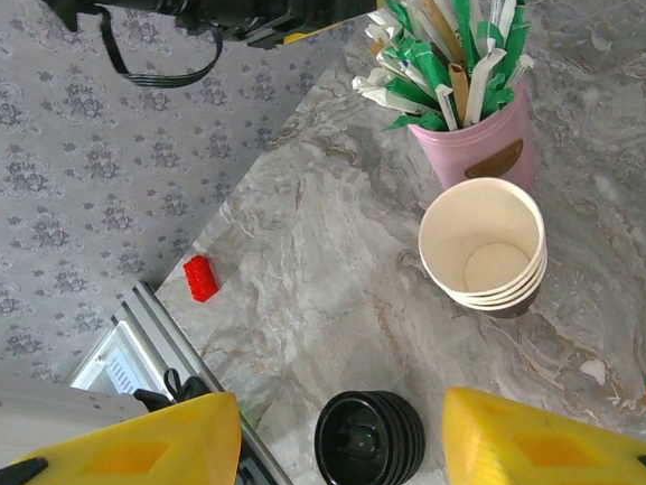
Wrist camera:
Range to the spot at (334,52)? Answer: Measured from the camera, the spot at (334,52) is 746 millimeters away.
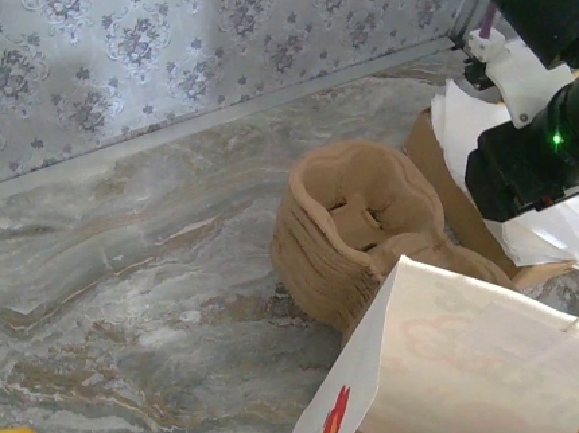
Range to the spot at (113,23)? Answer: Measured from the camera, the spot at (113,23) is 479 millimeters away.
